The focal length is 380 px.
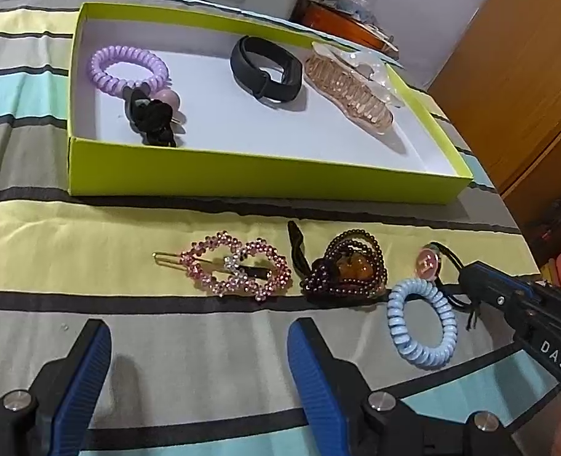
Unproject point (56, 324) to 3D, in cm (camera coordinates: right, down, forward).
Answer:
(-8.0, 3.6, 11.6)

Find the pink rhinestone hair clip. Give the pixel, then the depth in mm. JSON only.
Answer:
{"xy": [234, 270], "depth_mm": 161}

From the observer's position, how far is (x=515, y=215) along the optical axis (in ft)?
2.614

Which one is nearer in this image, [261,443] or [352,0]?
[261,443]

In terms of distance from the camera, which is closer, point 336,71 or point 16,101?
point 16,101

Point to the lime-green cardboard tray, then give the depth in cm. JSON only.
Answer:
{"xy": [265, 175], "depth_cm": 17.9}

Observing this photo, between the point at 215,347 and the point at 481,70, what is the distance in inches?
48.07

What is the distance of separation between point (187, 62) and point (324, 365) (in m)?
0.227

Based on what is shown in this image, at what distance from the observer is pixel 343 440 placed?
0.072 meters

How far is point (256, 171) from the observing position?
175 millimetres

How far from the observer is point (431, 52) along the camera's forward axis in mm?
1323

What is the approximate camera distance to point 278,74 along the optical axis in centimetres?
29.0

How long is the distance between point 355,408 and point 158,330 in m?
0.085

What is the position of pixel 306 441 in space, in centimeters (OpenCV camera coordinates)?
(1.4, 8.4, 13.4)

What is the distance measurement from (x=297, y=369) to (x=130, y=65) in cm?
21.2

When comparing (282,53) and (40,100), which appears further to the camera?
(282,53)

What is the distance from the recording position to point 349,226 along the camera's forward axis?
0.217m

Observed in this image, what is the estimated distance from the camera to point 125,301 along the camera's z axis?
0.135m

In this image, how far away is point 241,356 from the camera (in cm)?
14.4

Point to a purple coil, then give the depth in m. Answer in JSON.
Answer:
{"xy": [130, 67], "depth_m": 0.217}
